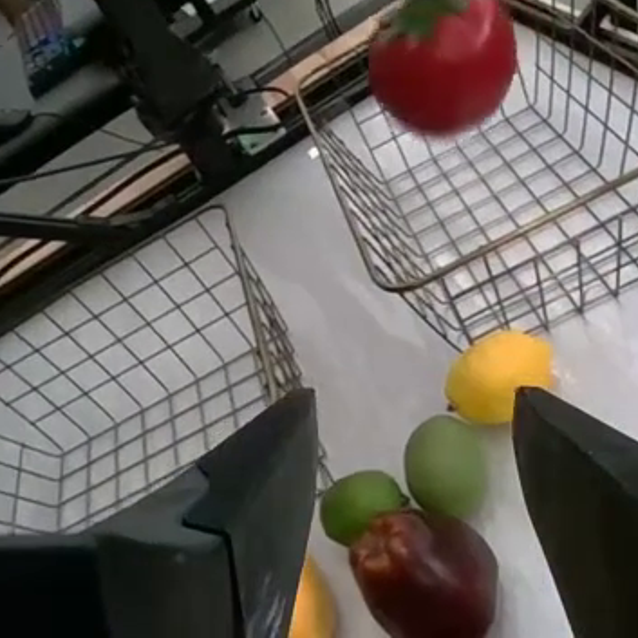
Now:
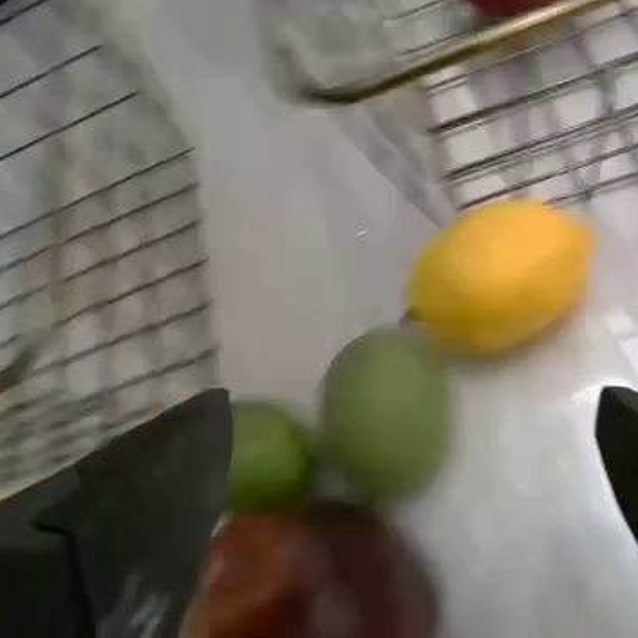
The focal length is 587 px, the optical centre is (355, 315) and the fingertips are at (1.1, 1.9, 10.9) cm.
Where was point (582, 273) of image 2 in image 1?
[550, 370]
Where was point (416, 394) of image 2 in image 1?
[462, 450]
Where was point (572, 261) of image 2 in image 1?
[540, 360]
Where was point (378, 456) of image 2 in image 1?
[445, 487]
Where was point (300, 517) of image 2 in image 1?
[409, 515]
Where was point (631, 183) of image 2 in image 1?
[572, 315]
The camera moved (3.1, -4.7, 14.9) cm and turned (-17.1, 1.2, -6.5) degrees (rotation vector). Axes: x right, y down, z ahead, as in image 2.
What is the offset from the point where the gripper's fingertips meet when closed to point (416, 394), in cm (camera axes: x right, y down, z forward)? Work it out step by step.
In image 1: (462, 450)
Lens distortion: small
Corrected for the turn = (462, 450) rotated by (17.1, -1.2, 6.5) degrees = (441, 283)
Shift in y = 283 - 394 = -111 px
Pixels from centre = 283 - 315 = -32 px
Depth = (focal length * move down - pixels from centre * move ahead) / shift = (587 * (-4.7) - (-32) * 14.9) / (-111) = (-2758.9 - (-476.8)) / (-111) = -2282.1 / (-111) = 20.6 cm
Right of the camera = (x - centre x) * depth / focal length = (416 - 355) * 20.6 / 587 = 2.1 cm
Down from the camera = (y - centre y) * depth / focal length = (394 - 315) * 20.6 / 587 = 2.8 cm
Offset = (right, down, depth) - fingertips = (2.1, 2.8, 20.6) - (1.1, 1.9, 10.9) = (1.0, 0.9, 9.7) cm
Between the fingers? no
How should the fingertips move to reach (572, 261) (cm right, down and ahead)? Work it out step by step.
In image 1: (540, 360)
Lens distortion: small
Corrected for the turn = (540, 360) rotated by (17.1, -1.2, 6.5) degrees = (533, 204)
Shift in y = 204 - 261 = -57 px
Pixels from centre = 204 - 315 = -111 px
Depth = (focal length * move down - pixels from centre * move ahead) / shift = (587 * (-4.7) - (-111) * 14.9) / (-57) = (-2758.9 - (-1653.9)) / (-57) = -1105 / (-57) = 19.4 cm
Right of the camera = (x - centre x) * depth / focal length = (572 - 355) * 19.4 / 587 = 7.2 cm
Down from the camera = (y - centre y) * depth / focal length = (261 - 315) * 19.4 / 587 = -1.8 cm
Offset = (right, down, depth) - fingertips = (7.2, -1.8, 19.4) - (1.1, 1.9, 10.9) = (6.1, -3.7, 8.5) cm
Between the fingers? no
